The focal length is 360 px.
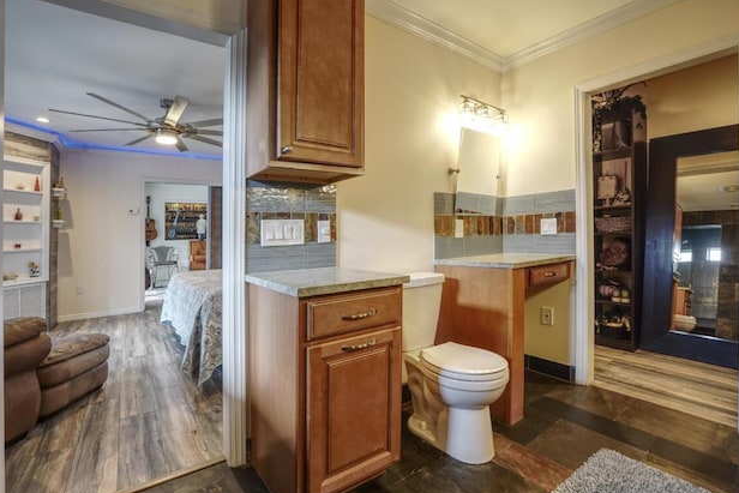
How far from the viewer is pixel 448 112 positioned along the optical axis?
2.51 m

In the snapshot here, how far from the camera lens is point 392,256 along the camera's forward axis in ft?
7.33

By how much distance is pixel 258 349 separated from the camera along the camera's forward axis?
1.58m

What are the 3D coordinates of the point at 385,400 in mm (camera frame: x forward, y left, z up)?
(1467, -66, -632)

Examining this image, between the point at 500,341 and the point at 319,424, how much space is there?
1203 mm

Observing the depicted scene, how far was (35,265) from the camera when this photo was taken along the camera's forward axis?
4.03 m

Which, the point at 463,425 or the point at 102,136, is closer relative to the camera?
the point at 463,425

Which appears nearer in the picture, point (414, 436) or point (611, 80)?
point (414, 436)

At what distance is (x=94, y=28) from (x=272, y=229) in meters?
1.75

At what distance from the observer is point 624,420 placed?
6.59 ft

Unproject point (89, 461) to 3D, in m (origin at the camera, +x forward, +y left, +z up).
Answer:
(1.69, 1.34, -1.02)

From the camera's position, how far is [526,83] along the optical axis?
2.78 m

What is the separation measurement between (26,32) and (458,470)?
3446mm

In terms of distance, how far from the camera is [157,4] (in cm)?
145

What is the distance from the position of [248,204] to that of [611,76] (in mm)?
2424

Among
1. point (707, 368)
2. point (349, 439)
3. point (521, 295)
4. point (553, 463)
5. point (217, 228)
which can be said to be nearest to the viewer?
point (349, 439)

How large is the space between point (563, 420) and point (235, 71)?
8.22 feet

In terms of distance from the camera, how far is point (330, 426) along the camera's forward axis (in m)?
1.32

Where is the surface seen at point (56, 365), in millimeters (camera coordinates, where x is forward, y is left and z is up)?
(2105, 1869, -709)

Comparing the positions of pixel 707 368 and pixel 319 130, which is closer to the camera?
pixel 319 130

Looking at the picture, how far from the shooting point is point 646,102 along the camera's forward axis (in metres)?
3.26

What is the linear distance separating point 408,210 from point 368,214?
0.32 m

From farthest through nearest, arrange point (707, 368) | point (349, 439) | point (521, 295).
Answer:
point (707, 368) > point (521, 295) > point (349, 439)
